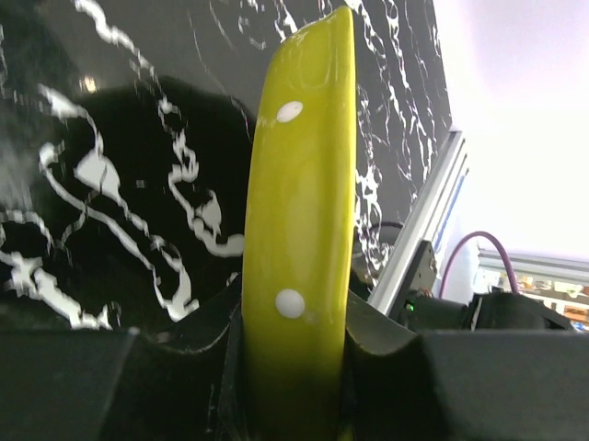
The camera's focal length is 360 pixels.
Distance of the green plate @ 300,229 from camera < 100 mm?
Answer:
Yes
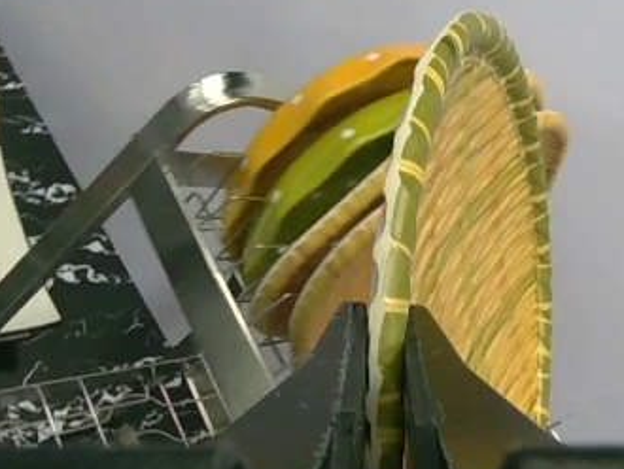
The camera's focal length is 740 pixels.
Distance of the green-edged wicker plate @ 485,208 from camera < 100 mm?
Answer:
No
